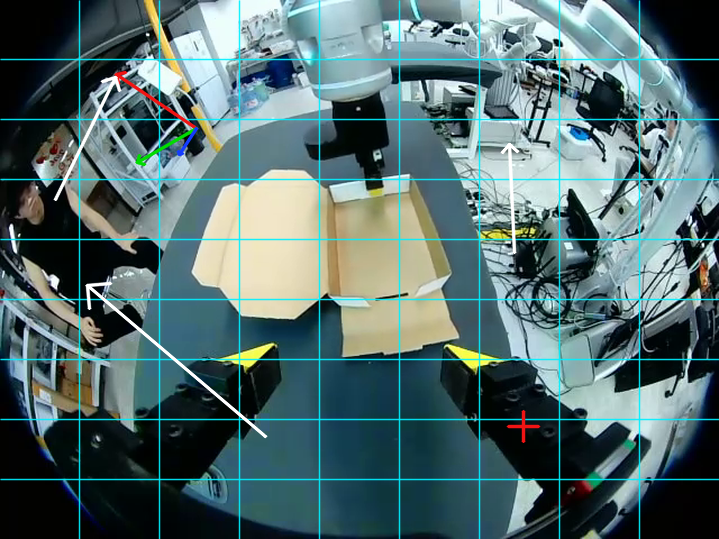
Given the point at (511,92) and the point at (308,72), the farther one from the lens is the point at (511,92).
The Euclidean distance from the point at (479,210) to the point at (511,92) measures 4 feet.
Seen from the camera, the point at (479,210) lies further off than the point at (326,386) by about 3 feet.
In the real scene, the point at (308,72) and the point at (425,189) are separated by 1 foot, point to point.
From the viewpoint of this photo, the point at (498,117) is 4 feet away.
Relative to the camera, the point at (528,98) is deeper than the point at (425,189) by 6 feet.
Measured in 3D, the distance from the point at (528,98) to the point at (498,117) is 7 feet.
